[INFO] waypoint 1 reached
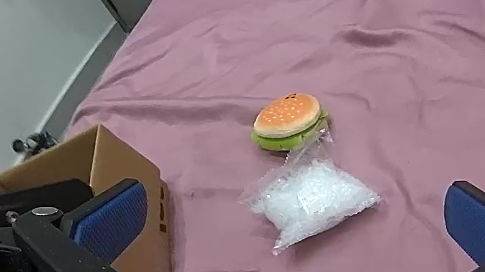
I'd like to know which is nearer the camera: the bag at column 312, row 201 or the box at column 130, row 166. bag
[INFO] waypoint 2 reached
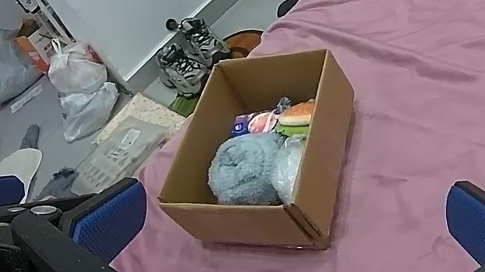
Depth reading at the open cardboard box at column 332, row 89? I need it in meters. 0.497
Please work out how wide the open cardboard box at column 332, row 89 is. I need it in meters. 0.182
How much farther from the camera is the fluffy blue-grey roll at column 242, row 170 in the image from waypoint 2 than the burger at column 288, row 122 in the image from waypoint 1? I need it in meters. 0.113
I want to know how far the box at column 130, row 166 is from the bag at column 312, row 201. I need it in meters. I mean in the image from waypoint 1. 0.156
